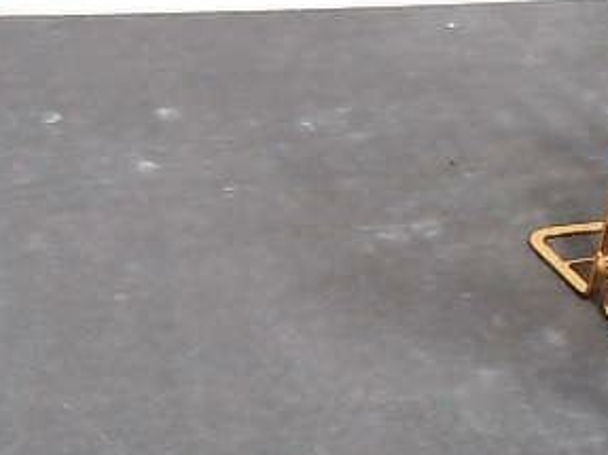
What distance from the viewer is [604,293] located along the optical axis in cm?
40.0

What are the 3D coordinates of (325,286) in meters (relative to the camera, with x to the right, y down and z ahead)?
(0.009, 0.025, 0.409)

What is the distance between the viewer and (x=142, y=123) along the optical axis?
1.831 ft

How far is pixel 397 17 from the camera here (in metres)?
0.75

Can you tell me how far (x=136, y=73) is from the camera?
2.075 feet

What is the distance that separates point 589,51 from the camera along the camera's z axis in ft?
2.26

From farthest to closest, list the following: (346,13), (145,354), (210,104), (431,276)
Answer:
(346,13) → (210,104) → (431,276) → (145,354)

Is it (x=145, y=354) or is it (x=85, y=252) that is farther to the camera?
(x=85, y=252)

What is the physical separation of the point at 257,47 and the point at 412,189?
0.760 feet

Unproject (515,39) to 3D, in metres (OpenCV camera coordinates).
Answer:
(0.151, -0.134, 0.710)

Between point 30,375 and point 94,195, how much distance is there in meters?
0.15

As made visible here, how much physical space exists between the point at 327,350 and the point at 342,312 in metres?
0.03

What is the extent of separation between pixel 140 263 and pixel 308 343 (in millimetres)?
93

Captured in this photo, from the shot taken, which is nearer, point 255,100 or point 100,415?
point 100,415

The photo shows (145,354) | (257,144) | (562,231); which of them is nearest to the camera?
(145,354)

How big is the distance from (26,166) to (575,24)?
0.44 metres

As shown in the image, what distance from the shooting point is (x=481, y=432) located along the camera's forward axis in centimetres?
32.9

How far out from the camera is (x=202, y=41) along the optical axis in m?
0.69

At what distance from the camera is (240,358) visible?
0.36 metres

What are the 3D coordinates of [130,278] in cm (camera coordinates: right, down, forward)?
(-7.4, 2.2, 40.8)

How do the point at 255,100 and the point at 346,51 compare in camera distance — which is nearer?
the point at 255,100

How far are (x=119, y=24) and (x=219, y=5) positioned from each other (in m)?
0.08

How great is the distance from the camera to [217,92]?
606 millimetres
